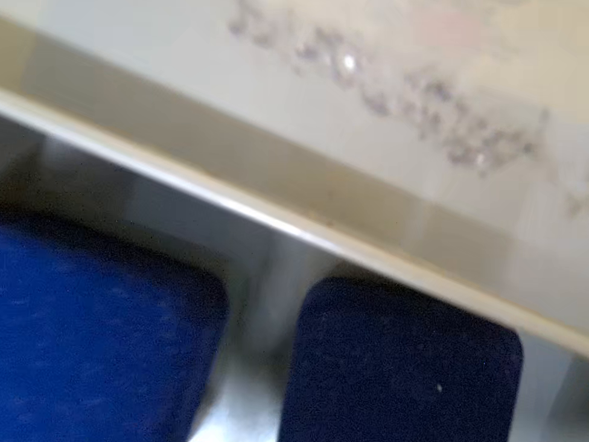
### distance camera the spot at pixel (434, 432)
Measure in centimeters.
8.6 cm.

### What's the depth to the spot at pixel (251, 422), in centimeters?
11.3 cm.

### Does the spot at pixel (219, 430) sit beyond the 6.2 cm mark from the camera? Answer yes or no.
Yes.

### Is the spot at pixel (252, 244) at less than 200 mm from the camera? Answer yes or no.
Yes.

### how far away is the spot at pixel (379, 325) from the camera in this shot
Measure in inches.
3.4 in.

